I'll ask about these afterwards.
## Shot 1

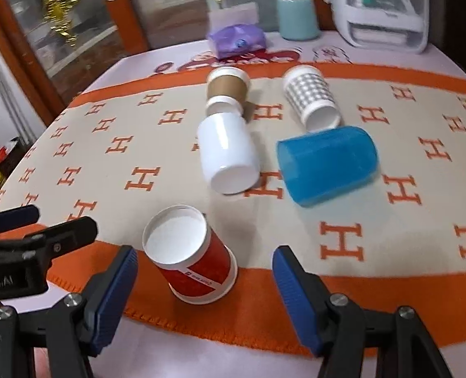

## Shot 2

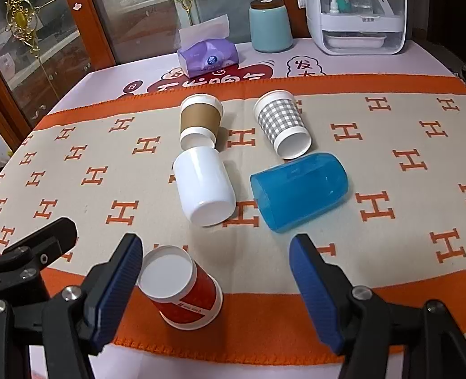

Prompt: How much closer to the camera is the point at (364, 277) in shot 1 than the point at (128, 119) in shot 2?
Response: 343 mm

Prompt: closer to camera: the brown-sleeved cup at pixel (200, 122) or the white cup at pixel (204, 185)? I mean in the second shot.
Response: the white cup

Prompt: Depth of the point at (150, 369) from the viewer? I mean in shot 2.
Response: 233 mm

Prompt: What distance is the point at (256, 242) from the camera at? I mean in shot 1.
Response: 253 mm

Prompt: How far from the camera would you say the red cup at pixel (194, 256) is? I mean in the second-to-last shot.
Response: 173 mm

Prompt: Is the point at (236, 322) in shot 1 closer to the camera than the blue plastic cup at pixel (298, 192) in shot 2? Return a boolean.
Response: true

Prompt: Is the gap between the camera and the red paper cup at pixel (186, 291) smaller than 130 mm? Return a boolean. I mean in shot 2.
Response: false

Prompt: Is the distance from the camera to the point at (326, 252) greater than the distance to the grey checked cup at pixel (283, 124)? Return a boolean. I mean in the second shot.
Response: false

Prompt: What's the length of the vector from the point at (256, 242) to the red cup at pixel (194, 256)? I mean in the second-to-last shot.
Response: 95 mm

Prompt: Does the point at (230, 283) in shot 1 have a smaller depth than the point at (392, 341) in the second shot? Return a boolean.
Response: false

